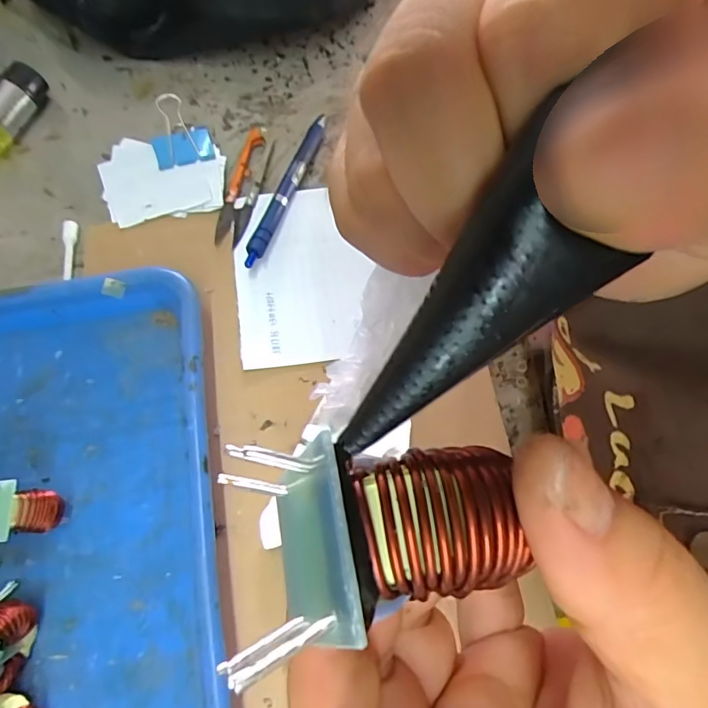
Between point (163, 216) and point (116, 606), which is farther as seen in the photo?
point (163, 216)

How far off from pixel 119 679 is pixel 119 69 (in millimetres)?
424

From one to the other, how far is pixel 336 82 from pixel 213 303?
21.4 cm

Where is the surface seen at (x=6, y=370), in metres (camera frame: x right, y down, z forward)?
(-0.218, 0.010, 0.319)

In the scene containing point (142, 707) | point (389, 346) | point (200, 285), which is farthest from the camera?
point (200, 285)

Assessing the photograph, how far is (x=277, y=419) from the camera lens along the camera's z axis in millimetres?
312

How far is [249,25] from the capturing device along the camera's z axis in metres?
0.380

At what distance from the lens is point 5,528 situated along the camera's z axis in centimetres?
25.2

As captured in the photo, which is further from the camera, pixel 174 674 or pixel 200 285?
pixel 200 285

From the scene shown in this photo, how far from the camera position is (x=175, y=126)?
0.380m

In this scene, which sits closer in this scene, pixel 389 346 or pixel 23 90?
pixel 389 346

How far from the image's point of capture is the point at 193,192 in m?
0.360

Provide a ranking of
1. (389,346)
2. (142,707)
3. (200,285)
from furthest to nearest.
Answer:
(200,285)
(142,707)
(389,346)

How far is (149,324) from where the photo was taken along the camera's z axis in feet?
1.070

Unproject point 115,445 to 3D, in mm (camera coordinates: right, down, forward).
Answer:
(-142, 54, 303)

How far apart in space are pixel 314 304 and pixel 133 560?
184 mm

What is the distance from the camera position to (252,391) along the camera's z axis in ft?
1.039

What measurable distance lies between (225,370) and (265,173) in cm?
15.4

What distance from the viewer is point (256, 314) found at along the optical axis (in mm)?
332

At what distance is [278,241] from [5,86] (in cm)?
22.6

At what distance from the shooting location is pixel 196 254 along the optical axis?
34.5 cm

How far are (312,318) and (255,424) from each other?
7.8cm

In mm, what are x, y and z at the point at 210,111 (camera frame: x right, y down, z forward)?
(-111, -187, 394)
